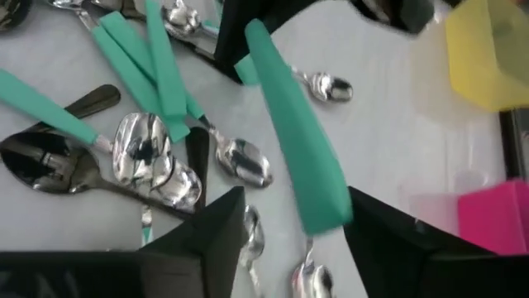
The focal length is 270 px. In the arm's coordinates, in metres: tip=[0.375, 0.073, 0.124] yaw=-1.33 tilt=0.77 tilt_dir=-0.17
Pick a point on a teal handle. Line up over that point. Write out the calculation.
Teal handle: at (316, 174)
Spot straight below the gripper: (291, 196)
Offset right in the image: about -0.002 m
Offset up in the image: about 0.004 m
Image right, in the arm's axes = (cos(yaw), sin(yaw)) = (cos(-1.33), sin(-1.33)) = (0.238, -0.971)
Image up, in the arm's axes = (-sin(yaw), cos(yaw)) = (0.971, 0.238)
Move = offset right * image right + offset up * image up = -0.002 * (0.238, -0.971) + 0.004 * (0.971, 0.238) = (0.003, 0.003) m
New position = tip + move = (0.375, 0.073) + (0.003, 0.003) = (0.378, 0.076) m
Distance to move = sqrt(0.003^2 + 0.003^2) = 0.004 m
Already lined up (within 0.02 m)? 0.004 < 0.02, so yes
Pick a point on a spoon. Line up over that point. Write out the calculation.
Spoon: at (252, 249)
Spot straight below the gripper: (291, 196)
Offset right in the image: about 0.024 m, ignoring height (the point only appears left of the landing spot because of the viewpoint)
Offset up in the image: about -0.022 m
Image right, in the arm's axes = (cos(yaw), sin(yaw)) = (cos(-1.33), sin(-1.33)) = (0.238, -0.971)
Image up, in the arm's axes = (-sin(yaw), cos(yaw)) = (0.971, 0.238)
Move = offset right * image right + offset up * image up = 0.024 * (0.238, -0.971) + (-0.022) * (0.971, 0.238) = (-0.016, -0.029) m
New position = tip + move = (0.375, 0.073) + (-0.016, -0.029) = (0.359, 0.044) m
Distance to move = sqrt((-0.016)^2 + (-0.029)^2) = 0.033 m
Already lined up (within 0.02 m)? 0.033 >= 0.02, so no
